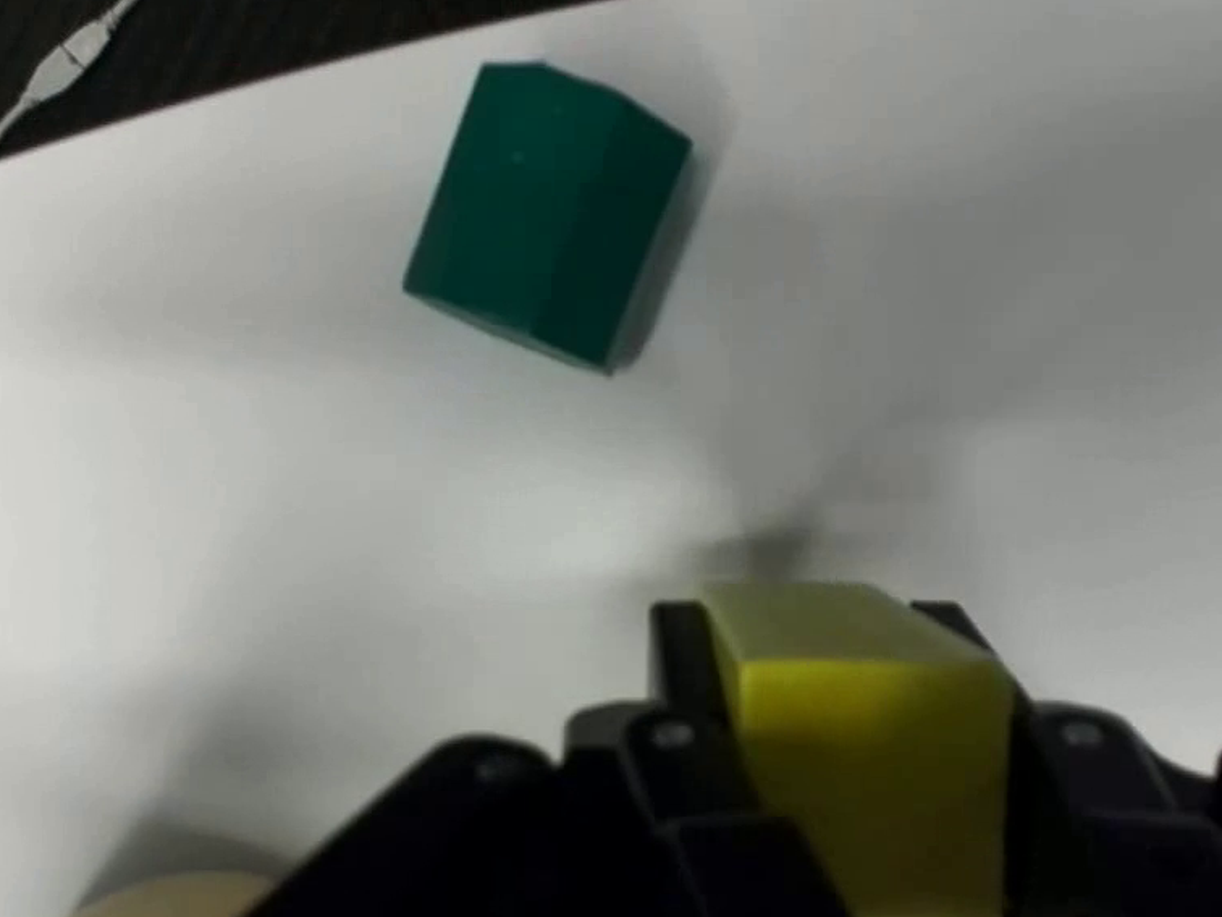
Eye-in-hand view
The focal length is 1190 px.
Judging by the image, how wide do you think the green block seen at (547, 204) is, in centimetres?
It's about 3.7 centimetres across.
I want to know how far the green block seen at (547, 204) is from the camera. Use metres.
Approximately 0.190 metres.
